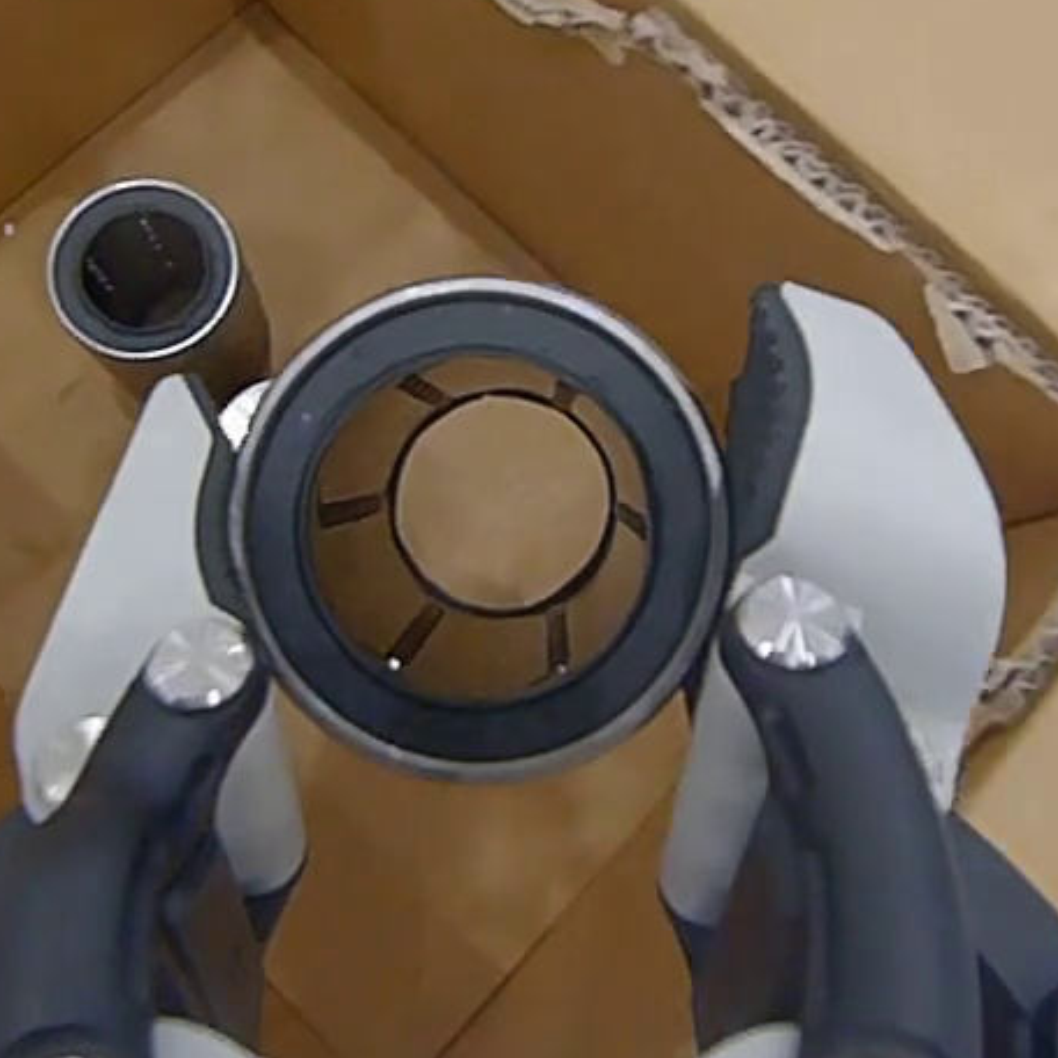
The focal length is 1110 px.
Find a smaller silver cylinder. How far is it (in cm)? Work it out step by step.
Pixel: (145, 263)
Endpoints: (70, 333), (242, 264)
Span in pixels = √((242 − 70)² + (333 − 264)²) = 185 px
Actual span ≈ 4.7 cm
Distance = focal length × actual span / span in pixels = 1110 × 4.7 / 185 = 28.2 cm
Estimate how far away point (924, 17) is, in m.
0.226
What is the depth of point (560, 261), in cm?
36.4
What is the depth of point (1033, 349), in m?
0.218
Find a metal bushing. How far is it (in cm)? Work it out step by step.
Pixel: (423, 425)
Endpoints: (442, 284), (512, 776)
Span in pixels = √((512 − 442)² + (776 − 284)²) = 497 px
Actual span ≈ 4.8 cm
Distance = focal length × actual span / span in pixels = 1110 × 4.8 / 497 = 10.7 cm
